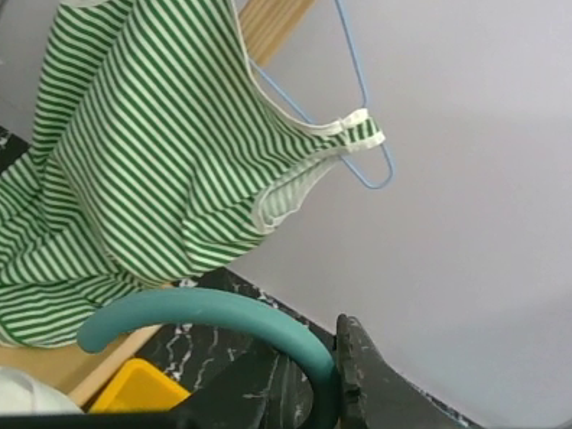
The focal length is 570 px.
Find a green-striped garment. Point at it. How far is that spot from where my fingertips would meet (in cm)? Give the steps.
Where the fingertips would meet: pixel (321, 329), depth ≈ 14.9 cm
Green-striped garment: pixel (163, 165), depth ≈ 55.9 cm
Ahead = object depth - fingertip depth = 55.9 - 14.9 = 41.0 cm
Right of the fingertips ≈ -16.2 cm
Down from the fingertips ≈ -11.0 cm
Straight-line distance = sqrt(ahead^2 + right^2 + down^2) = sqrt(41.0^2 + (-16.2)^2 + (-11.0)^2) = 45.4 cm
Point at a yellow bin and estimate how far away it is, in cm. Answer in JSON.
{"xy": [139, 389], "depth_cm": 60.8}
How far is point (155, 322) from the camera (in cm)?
11.3
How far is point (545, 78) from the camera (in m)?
0.722
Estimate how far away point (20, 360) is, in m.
0.571
